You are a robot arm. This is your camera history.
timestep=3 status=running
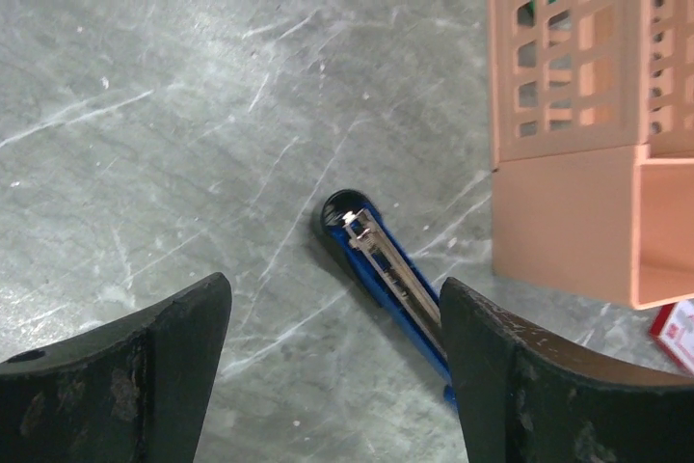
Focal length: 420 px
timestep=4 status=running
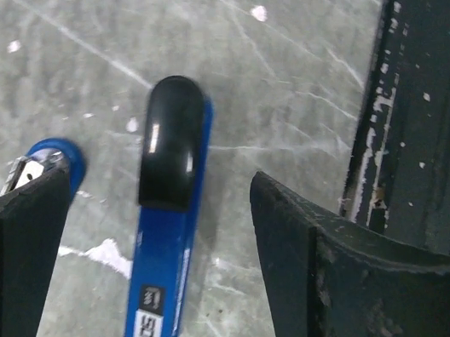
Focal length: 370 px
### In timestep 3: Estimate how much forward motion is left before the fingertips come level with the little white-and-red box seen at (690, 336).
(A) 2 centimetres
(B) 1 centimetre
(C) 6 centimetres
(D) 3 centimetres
C

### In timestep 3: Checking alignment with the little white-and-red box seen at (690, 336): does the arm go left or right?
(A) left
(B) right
B

